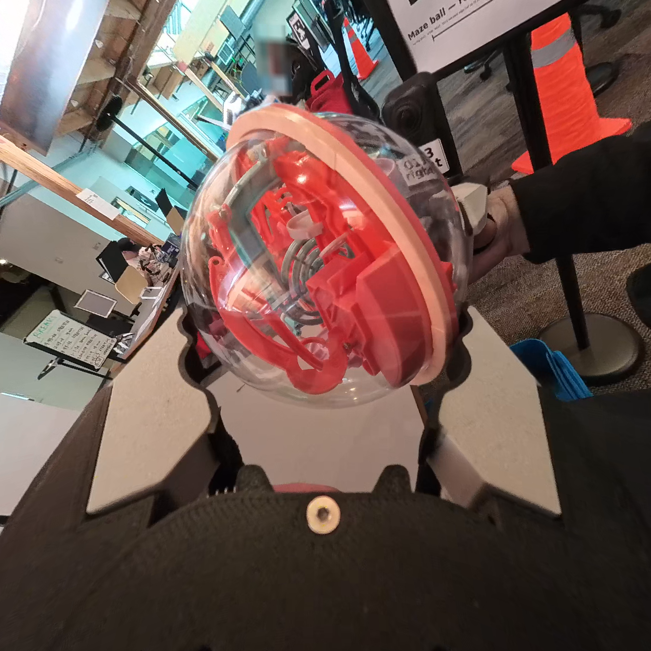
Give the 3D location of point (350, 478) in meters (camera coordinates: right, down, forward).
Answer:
(0.039, 0.234, 0.419)

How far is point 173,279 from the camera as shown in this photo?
254.2 centimetres

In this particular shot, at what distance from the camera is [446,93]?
7.353ft

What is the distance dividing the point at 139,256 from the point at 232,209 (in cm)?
384.5

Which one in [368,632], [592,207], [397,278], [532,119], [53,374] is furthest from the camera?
[53,374]

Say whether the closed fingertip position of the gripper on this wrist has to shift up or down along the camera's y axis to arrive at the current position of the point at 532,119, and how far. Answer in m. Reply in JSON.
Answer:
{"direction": "up", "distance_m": 0.278}

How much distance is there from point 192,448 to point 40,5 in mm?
4579

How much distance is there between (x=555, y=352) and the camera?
2.146 feet

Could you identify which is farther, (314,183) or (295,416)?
(295,416)

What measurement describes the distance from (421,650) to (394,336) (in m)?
0.077

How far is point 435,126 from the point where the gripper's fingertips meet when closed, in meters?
0.194

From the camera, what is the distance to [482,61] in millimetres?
2011

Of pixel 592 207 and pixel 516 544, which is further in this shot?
pixel 592 207

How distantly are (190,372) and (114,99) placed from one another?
3.951 metres

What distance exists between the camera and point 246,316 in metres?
0.109

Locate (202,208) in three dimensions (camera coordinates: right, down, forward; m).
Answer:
(-0.051, -0.049, 0.114)

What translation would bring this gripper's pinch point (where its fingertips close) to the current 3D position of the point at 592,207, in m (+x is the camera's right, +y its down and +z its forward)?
(0.216, -0.080, 0.070)

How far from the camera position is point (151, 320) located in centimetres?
221.4

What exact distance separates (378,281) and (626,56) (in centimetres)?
218.5

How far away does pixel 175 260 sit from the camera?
9.488 ft

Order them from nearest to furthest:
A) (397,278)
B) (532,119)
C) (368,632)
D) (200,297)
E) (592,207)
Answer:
(368,632), (397,278), (200,297), (592,207), (532,119)

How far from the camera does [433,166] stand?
0.387 feet

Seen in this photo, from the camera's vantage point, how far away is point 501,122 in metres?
1.606

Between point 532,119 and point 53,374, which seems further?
point 53,374

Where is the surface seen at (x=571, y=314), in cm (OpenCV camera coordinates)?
(64.9, -3.0, 72.2)

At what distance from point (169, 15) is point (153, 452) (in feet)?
25.264

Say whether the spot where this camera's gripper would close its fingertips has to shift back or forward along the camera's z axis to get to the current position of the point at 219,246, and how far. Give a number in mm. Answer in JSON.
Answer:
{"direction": "back", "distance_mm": 42}
